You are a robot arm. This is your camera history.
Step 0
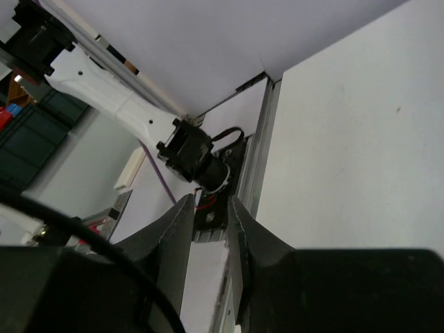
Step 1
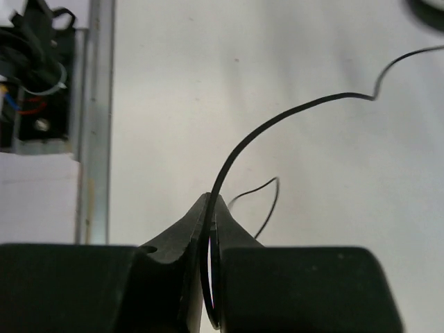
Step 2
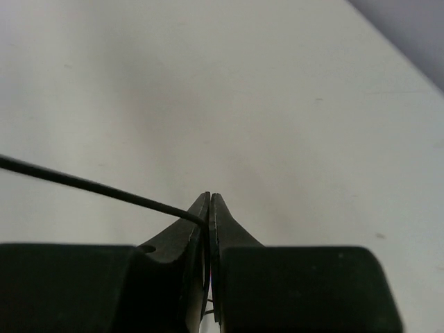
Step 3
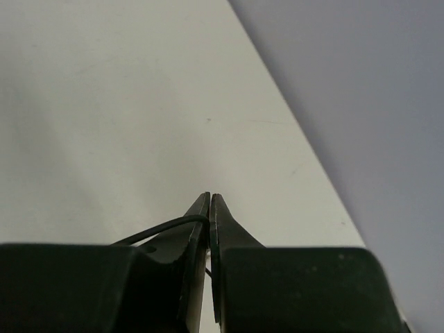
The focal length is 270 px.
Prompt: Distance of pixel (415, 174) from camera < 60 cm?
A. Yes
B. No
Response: A

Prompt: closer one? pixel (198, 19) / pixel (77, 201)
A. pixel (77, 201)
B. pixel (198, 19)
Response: A

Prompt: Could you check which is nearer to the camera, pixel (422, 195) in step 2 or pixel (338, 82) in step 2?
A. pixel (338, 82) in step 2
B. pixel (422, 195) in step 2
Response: B

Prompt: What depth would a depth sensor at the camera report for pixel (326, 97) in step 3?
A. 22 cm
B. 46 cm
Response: B

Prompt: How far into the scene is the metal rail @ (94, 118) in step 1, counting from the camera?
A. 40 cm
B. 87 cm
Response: A

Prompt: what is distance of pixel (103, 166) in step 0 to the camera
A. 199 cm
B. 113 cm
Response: A

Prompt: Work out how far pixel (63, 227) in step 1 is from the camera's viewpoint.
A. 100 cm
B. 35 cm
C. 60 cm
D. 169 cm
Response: B

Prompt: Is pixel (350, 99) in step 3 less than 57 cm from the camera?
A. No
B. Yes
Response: B

